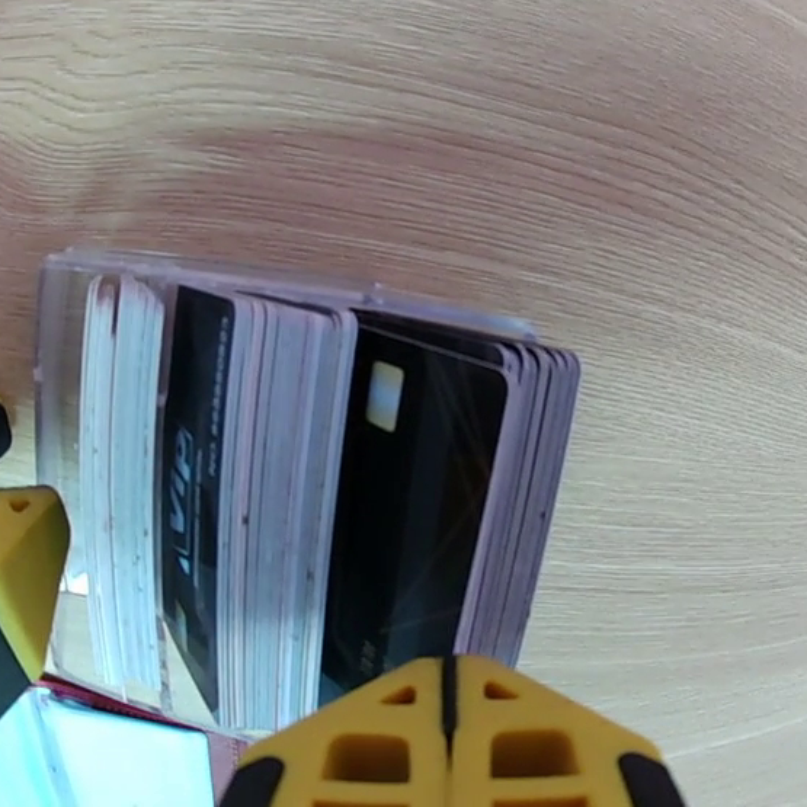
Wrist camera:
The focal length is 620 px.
Compared with the fingertips, the credit cards at (x=423, y=534) sit off to the side by 5 millimeters left.
I need to move sideways to line up with the open wallet at (x=102, y=752), and the move is 126 millimeters left.
The gripper's remaining advance to be level with the open wallet at (x=102, y=752) is 24 millimeters.
In the wrist camera image, pointing straight at the credit cards at (x=423, y=534) requires the gripper to move up.
The forward offset of the credit cards at (x=423, y=534) from the gripper's fingertips along the gripper's axis is 18 millimeters.
